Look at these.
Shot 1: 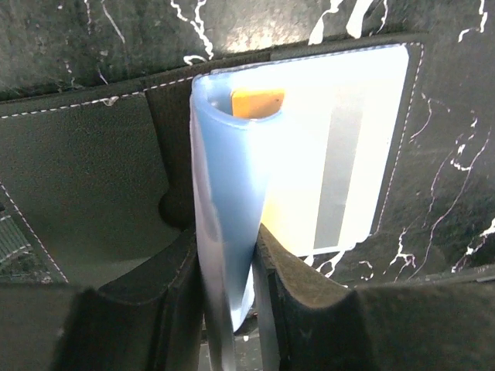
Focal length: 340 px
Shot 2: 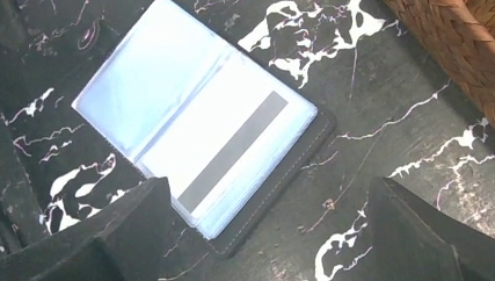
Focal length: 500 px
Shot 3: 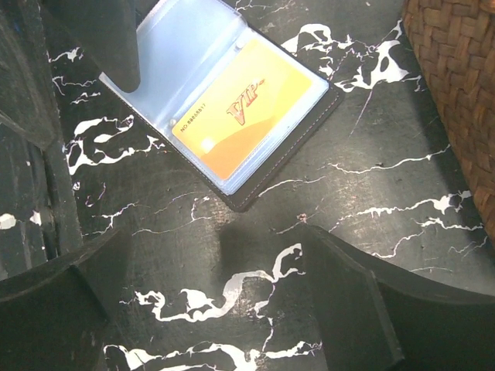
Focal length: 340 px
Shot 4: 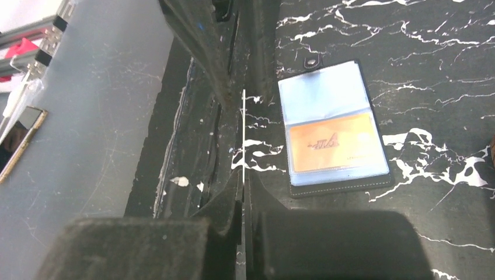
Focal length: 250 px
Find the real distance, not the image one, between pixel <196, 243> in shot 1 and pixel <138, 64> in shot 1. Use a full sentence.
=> In the real scene, pixel <196, 243> in shot 1 and pixel <138, 64> in shot 1 are separated by 6.1 cm, point to point.
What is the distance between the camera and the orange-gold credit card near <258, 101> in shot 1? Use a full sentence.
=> The range from the camera to the orange-gold credit card near <258, 101> in shot 1 is 11.6 cm.
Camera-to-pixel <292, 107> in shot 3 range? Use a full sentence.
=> The depth at pixel <292, 107> in shot 3 is 21.8 cm.
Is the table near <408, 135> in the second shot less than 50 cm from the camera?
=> yes
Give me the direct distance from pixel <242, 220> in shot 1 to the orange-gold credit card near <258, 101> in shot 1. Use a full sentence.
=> The orange-gold credit card near <258, 101> in shot 1 lies at a distance from pixel <242, 220> in shot 1 of about 4.1 cm.
